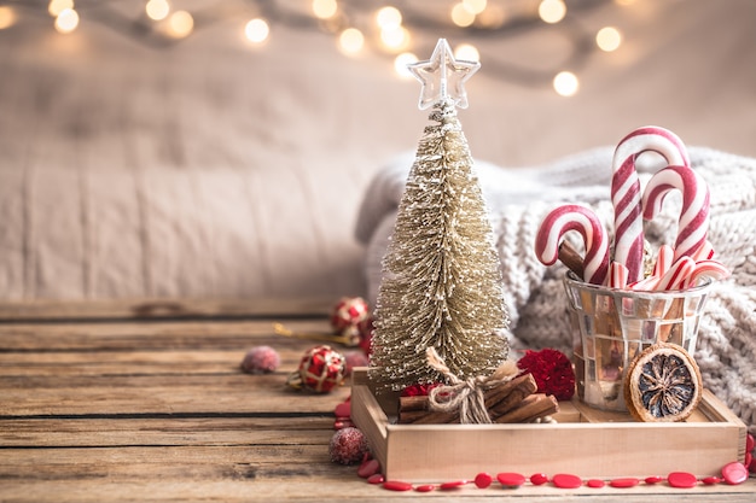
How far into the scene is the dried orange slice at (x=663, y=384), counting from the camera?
0.926 metres.
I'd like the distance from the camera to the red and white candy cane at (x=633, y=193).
0.966 metres.
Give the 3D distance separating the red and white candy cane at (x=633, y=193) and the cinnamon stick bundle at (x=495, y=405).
0.174 metres.
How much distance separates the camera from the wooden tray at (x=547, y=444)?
0.904 metres.
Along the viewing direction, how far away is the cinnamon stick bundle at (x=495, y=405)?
0.921 metres.
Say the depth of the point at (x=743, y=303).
0.993 metres.
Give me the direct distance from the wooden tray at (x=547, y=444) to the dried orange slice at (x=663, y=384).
0.088 metres.
